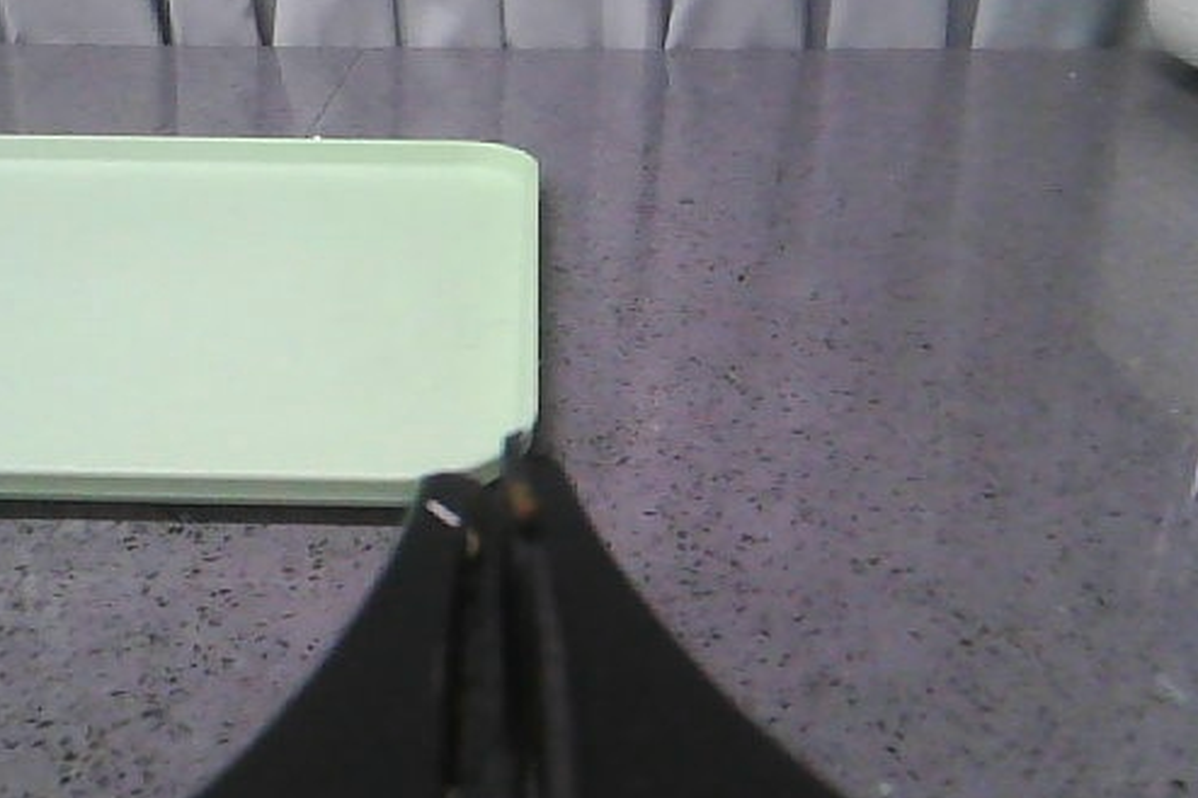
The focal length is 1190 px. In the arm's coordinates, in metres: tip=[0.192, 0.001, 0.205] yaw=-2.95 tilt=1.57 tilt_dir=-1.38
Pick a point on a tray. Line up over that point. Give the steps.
Tray: at (8, 318)
Going straight down, the gripper lands: below the image
Error right in the image ≈ -0.158 m
Error up in the image ≈ 0.252 m
Image right, in the arm's axes = (cos(yaw), sin(yaw)) = (cos(-2.95), sin(-2.95)) = (-0.982, -0.190)
Image up, in the arm's axes = (-sin(yaw), cos(yaw)) = (0.190, -0.982)
Move = error right × image right + error up × image up = -0.158 × (-0.982, -0.190) + 0.252 × (0.190, -0.982) = (0.203, -0.217) m
Goal = tip + move = (0.192, 0.001) + (0.203, -0.217) = (0.395, -0.216) m
Distance to move = √(0.203² + (-0.217)²) = 0.297 m
Lined up to begin with (within 0.02 m)? 0.297 ≥ 0.02, so no
